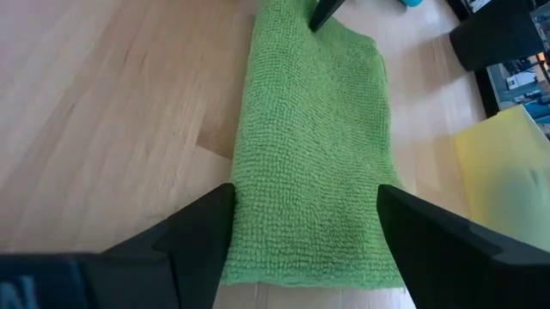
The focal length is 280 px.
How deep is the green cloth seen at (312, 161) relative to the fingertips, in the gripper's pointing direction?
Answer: Approximately 16 millimeters.
